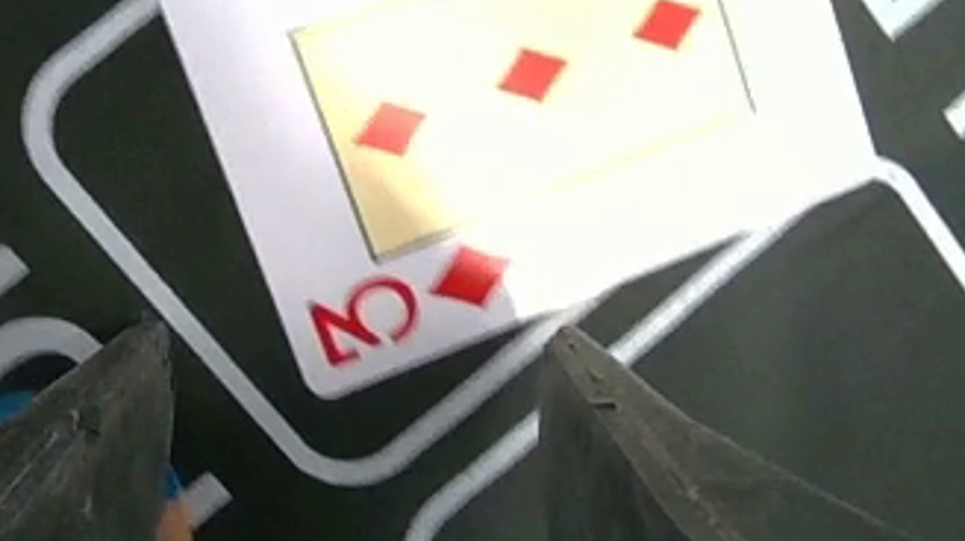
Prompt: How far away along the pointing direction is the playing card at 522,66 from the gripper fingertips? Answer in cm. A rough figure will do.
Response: 3cm.

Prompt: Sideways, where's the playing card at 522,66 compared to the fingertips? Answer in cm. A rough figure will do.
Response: Right by 2cm.

